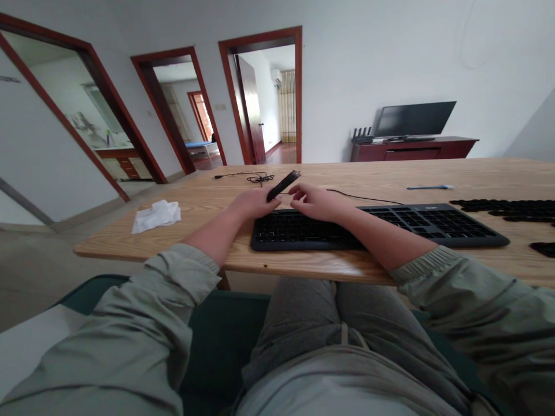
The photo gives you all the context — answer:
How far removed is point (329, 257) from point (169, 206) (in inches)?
17.55

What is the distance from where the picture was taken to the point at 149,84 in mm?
2111

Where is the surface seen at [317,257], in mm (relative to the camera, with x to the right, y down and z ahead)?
(66, 109, 303)

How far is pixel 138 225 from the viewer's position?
0.429 metres

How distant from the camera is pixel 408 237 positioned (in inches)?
9.81

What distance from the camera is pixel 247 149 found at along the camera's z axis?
2.742 metres

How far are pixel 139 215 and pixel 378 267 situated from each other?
579 millimetres

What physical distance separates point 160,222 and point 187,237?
0.197m

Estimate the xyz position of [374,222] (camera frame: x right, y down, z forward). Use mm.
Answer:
(143, 28, 270)

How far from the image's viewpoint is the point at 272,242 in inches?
13.03

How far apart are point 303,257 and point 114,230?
0.466 meters

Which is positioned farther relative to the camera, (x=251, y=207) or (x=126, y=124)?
(x=126, y=124)

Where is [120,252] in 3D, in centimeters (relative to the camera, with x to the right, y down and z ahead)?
(-31.8, 11.8, 35.0)

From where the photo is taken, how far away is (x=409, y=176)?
0.645m

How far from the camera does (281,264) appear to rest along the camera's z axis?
0.965 feet

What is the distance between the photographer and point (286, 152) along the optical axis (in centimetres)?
575.2

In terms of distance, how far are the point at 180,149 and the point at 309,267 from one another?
322.8 centimetres

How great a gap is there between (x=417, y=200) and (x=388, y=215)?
0.447ft

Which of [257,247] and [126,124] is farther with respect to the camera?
[126,124]

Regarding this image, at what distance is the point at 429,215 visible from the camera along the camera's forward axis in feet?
1.231
